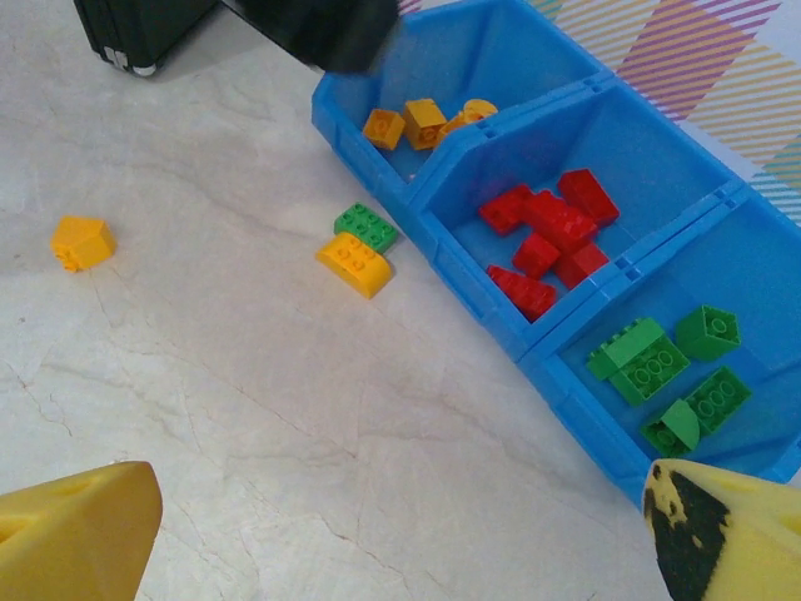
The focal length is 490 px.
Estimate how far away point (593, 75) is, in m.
0.449
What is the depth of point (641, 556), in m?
0.355
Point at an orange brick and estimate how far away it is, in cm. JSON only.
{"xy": [78, 241], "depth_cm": 37.4}
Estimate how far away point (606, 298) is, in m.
0.322
